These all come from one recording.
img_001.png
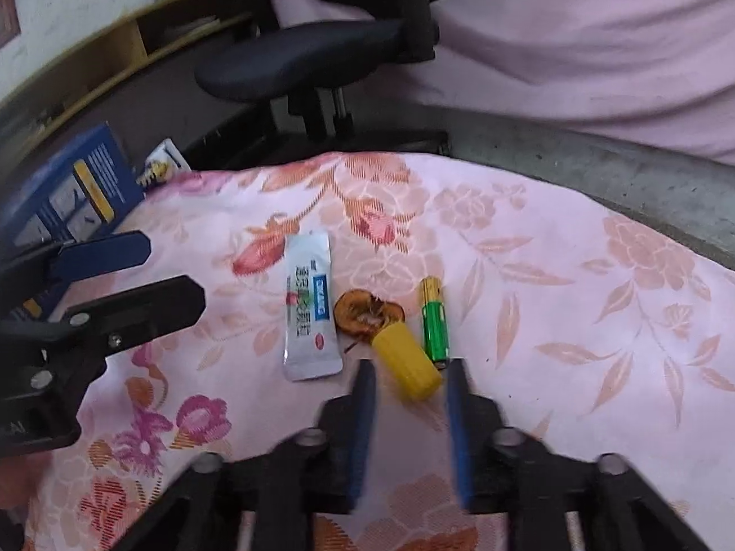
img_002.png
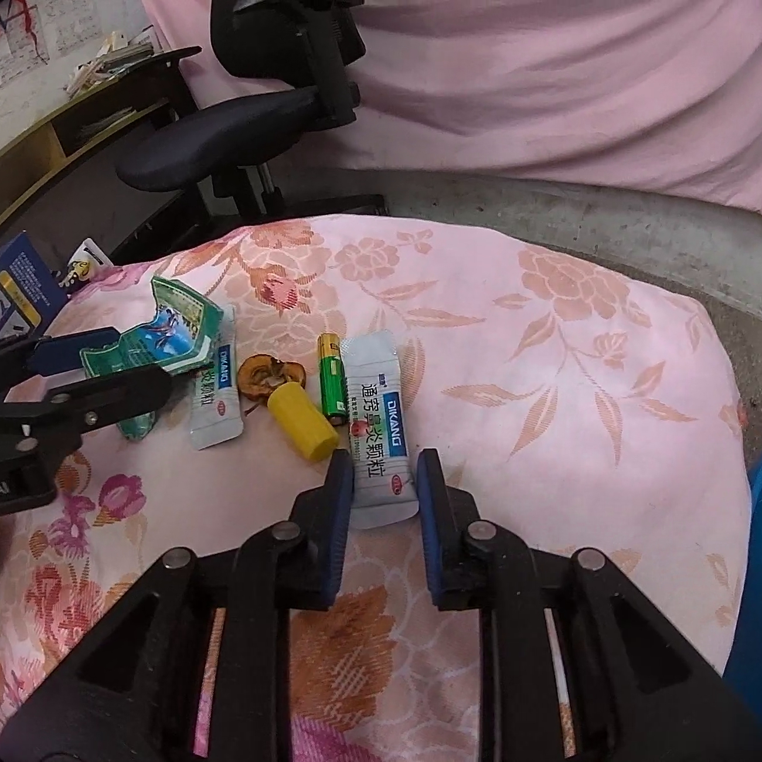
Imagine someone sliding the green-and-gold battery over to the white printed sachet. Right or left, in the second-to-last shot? Left
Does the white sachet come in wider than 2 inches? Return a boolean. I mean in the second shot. False
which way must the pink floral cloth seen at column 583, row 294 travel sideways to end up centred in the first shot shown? Left
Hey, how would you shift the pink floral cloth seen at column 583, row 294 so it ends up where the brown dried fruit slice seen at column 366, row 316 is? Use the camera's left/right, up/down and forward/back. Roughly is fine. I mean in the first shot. 4 inches to the left, 0 inches down and 0 inches back
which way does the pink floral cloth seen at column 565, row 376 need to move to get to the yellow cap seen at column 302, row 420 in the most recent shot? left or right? Left
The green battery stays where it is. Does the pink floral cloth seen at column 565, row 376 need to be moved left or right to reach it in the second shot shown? Left
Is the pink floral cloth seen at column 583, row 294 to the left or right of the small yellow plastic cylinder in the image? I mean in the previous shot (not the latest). Right
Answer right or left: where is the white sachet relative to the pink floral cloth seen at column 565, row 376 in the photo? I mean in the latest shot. Left
